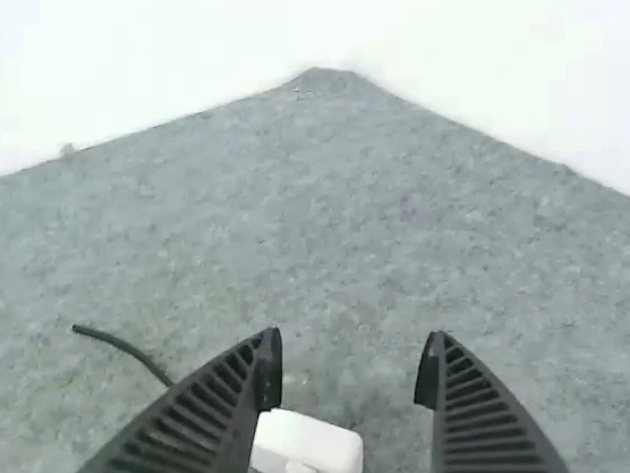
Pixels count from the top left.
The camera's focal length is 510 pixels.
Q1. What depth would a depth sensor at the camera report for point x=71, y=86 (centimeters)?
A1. approximately 43.3 cm

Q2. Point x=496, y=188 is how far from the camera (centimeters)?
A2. approximately 41.3 cm

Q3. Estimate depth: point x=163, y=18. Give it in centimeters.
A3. approximately 45.6 cm

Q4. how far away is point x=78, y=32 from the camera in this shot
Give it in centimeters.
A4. approximately 41.6 cm

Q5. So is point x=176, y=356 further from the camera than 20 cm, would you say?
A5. yes

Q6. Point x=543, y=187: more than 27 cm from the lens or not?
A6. yes

